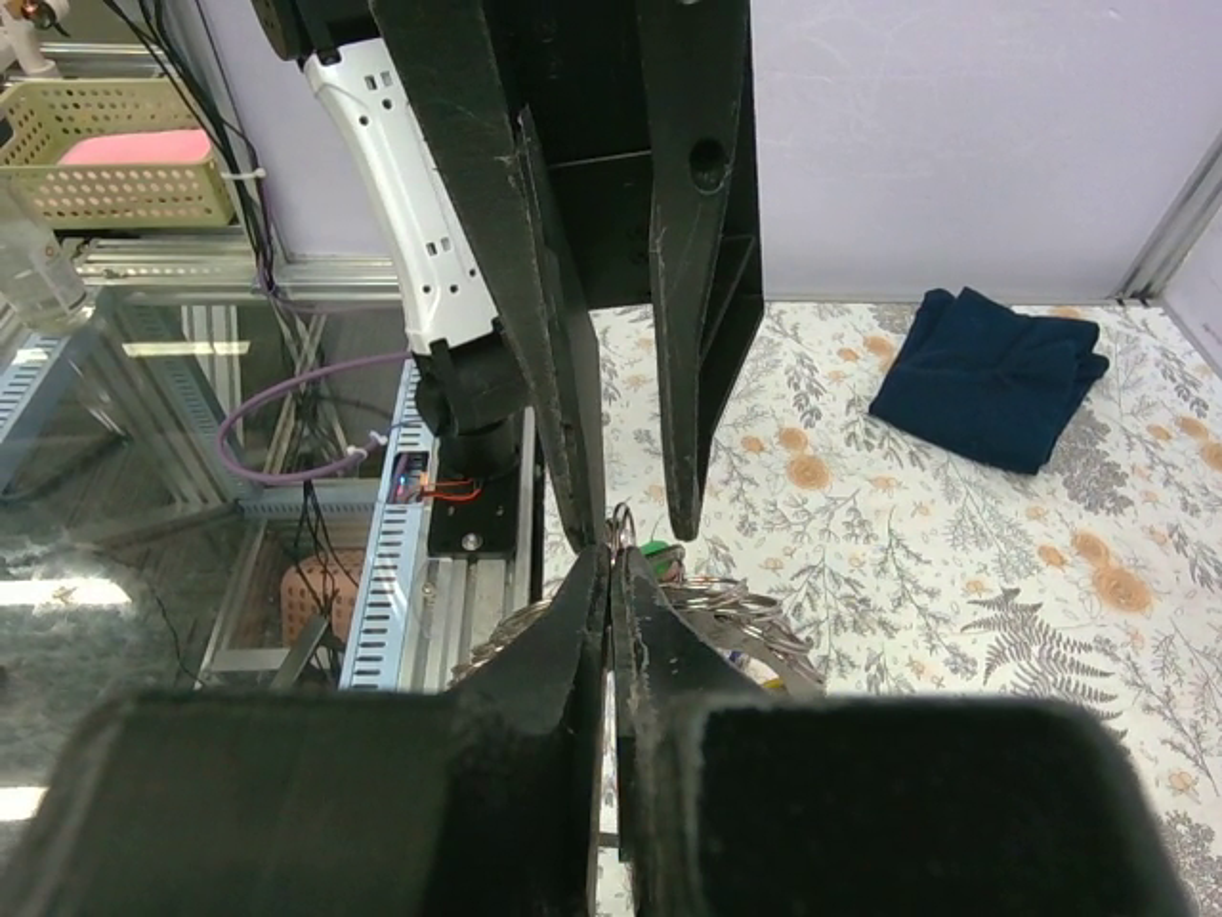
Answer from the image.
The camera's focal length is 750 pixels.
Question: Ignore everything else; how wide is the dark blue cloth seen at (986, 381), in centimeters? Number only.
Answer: 17.0

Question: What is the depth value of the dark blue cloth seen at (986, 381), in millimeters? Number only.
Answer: 701

